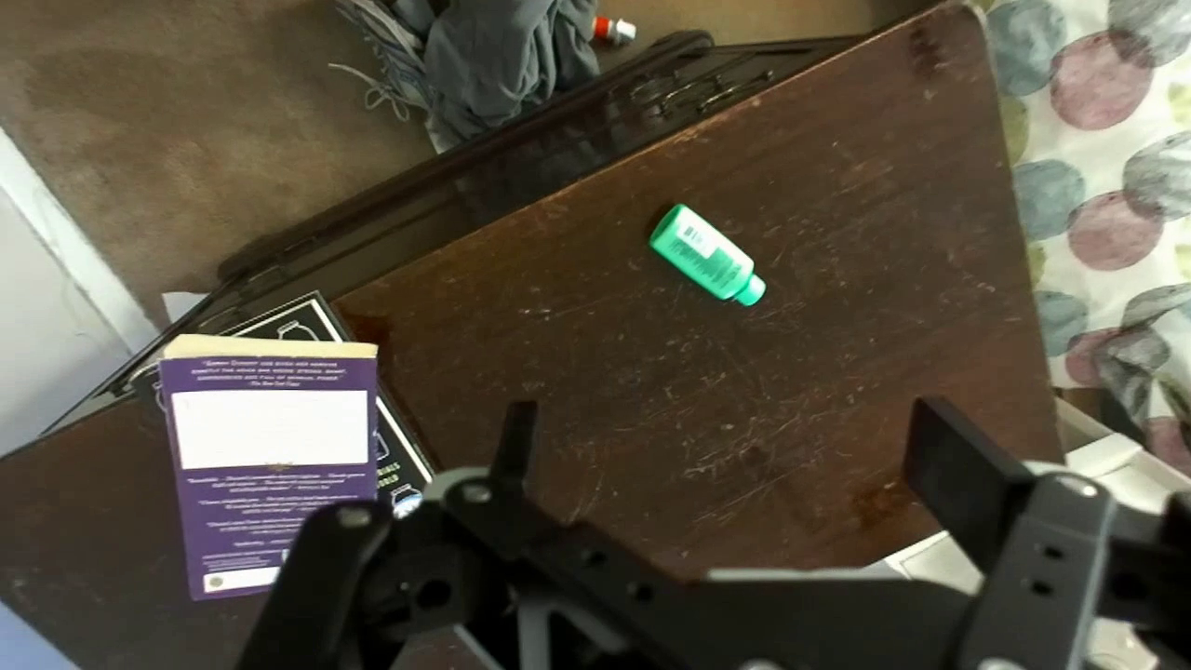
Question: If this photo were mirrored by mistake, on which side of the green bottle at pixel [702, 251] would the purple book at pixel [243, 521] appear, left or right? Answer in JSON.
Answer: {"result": "right"}

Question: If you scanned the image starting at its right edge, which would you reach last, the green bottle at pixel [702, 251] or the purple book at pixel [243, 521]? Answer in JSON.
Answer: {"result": "the purple book"}

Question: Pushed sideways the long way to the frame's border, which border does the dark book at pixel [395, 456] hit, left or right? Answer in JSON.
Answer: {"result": "right"}

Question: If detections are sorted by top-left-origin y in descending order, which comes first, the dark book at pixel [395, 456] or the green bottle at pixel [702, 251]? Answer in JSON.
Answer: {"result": "the dark book"}

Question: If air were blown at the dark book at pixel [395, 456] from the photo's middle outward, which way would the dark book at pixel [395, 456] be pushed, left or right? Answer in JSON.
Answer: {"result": "left"}

